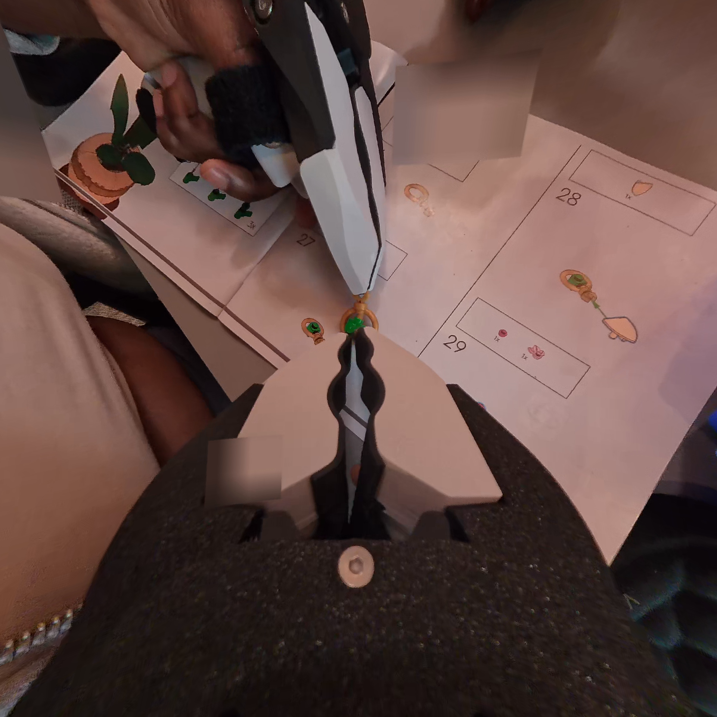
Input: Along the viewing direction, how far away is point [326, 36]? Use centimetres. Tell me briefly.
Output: Depth: 10.6 cm.
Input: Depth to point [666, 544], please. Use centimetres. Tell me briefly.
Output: Approximately 9.8 cm.
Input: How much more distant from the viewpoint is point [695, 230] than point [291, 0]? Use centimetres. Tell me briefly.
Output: Around 3.7 cm, I think.
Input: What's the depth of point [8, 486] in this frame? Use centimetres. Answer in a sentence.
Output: It's roughly 10.5 cm from the lens.
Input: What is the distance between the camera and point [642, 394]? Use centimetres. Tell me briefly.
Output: About 12.1 cm from the camera.
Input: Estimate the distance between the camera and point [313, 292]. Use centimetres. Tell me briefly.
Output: Estimated at 15.8 cm.
